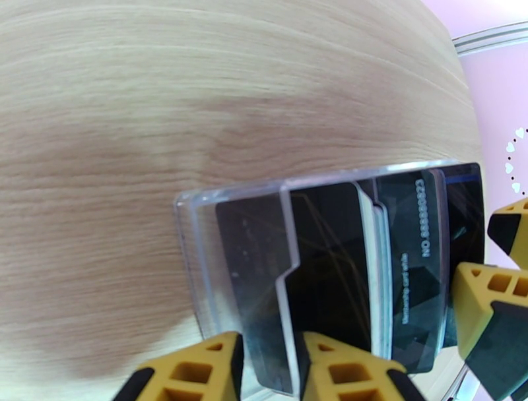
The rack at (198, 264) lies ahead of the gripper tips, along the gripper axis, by 2.4 cm.
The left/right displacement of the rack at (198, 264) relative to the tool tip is 2.9 cm left.
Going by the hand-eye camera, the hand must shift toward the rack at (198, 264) up.
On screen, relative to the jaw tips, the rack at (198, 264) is higher.
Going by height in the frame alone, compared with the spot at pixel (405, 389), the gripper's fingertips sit higher.
